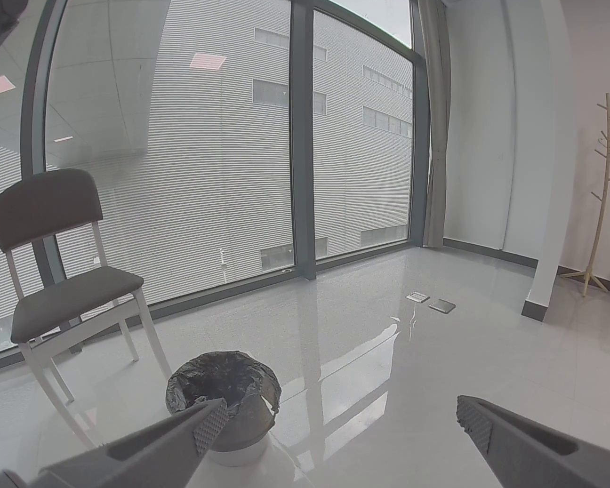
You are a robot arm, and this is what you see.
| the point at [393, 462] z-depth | 43 centimetres |
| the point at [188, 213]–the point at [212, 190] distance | 19 centimetres |
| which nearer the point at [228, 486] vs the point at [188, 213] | the point at [228, 486] |
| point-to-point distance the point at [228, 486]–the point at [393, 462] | 42 centimetres |
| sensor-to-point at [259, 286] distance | 158 centimetres |
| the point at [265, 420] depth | 42 centimetres |
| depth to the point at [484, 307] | 114 centimetres |
